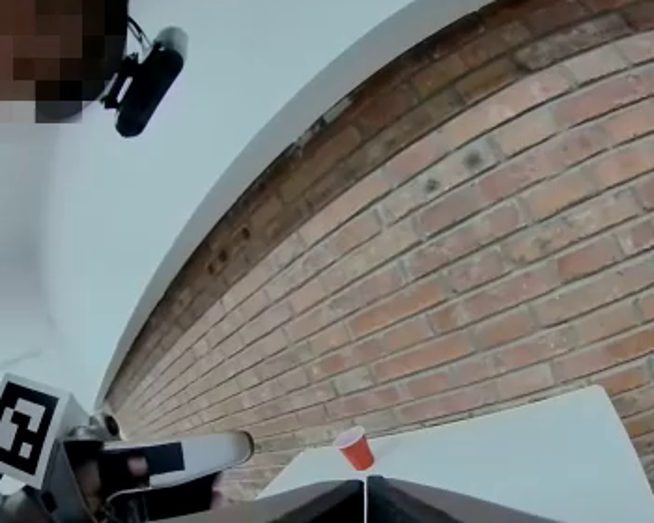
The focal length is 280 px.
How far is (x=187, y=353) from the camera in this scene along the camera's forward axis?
1.053m

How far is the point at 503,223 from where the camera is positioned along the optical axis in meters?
0.454

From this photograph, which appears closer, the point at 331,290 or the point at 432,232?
the point at 432,232

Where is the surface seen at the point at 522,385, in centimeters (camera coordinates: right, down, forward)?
(38.4, 22.7, 43.4)

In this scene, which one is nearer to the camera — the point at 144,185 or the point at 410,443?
the point at 410,443

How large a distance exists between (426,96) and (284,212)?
401 millimetres

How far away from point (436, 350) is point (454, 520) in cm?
52.8

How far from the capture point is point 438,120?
505 mm

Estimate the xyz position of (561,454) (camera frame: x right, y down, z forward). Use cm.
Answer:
(33.7, 25.9, 25.4)

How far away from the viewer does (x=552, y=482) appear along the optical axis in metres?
0.221

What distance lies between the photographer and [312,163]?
656 mm

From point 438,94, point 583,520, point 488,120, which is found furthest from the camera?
point 438,94

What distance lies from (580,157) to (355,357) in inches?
24.08

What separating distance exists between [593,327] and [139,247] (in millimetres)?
1196

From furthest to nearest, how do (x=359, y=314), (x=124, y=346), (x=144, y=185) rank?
(x=124, y=346) > (x=144, y=185) > (x=359, y=314)

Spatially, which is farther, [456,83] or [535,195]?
[456,83]

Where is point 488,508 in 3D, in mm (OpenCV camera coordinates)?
(47, 70, 53)

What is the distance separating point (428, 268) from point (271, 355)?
0.518 m

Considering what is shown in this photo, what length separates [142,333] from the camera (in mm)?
1271

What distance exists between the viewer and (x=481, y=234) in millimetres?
476

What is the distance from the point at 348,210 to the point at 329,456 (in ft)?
2.084

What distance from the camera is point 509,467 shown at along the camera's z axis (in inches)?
11.54

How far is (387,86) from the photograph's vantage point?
1.804 feet
